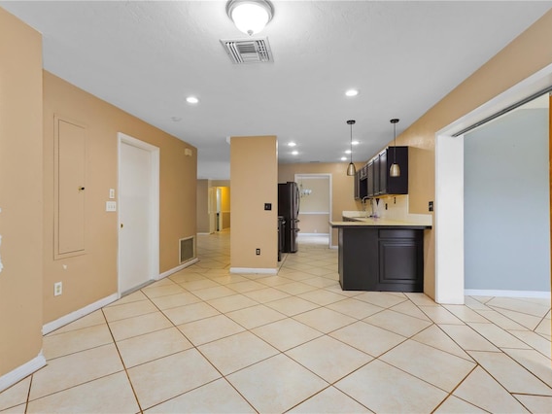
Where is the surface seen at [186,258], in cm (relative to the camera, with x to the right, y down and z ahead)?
(-177, 103, 500)

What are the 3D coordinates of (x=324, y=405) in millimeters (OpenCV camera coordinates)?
(276, 1138, 1442)

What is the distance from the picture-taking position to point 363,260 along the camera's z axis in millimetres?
3534

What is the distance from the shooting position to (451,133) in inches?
113

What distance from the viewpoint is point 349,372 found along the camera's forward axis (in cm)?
174

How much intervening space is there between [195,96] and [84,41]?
3.67 feet

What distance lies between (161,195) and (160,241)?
2.48ft

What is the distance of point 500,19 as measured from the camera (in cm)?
169

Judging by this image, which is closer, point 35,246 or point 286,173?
point 35,246

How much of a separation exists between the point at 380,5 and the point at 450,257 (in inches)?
106

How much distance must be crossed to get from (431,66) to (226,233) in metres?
10.3

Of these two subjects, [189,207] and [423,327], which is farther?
[189,207]

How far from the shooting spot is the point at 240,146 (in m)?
4.56

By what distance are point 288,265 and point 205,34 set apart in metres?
4.18

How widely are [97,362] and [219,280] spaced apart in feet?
7.35

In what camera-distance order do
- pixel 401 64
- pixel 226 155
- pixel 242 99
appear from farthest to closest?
pixel 226 155
pixel 242 99
pixel 401 64

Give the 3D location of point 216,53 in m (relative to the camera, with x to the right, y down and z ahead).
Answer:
(-0.50, -1.27, 2.10)

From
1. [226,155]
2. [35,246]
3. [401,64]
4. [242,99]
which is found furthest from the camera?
[226,155]

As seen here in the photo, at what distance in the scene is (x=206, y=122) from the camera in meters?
3.84

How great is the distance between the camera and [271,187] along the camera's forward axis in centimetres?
446

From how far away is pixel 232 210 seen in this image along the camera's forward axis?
15.0 feet

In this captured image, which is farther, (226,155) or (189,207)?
(226,155)

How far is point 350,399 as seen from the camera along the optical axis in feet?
4.87
